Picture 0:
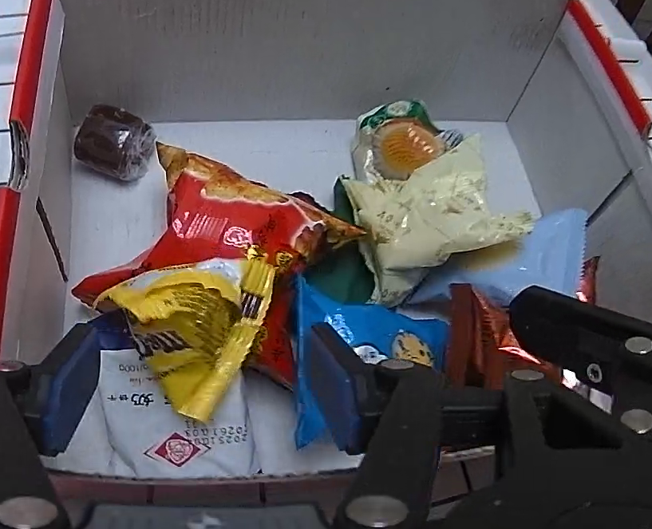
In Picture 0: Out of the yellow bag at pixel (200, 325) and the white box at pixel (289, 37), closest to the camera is the yellow bag.
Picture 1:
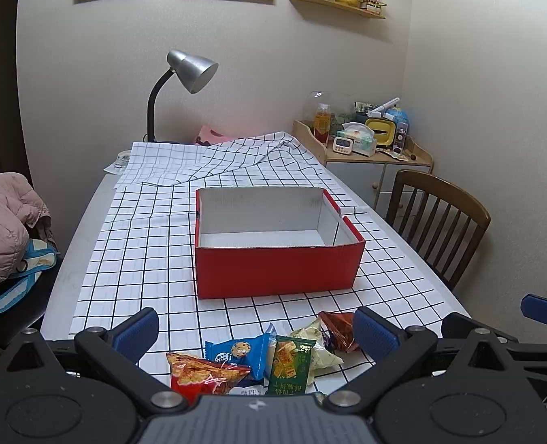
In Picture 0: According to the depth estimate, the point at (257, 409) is 0.25 metres from the camera.
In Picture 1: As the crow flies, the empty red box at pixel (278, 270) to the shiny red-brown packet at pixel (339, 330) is 0.14 metres.
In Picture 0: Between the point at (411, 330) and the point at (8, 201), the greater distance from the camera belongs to the point at (411, 330).
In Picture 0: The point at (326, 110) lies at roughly 0.34 metres from the camera.
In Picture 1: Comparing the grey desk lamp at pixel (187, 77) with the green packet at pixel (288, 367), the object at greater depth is the grey desk lamp.
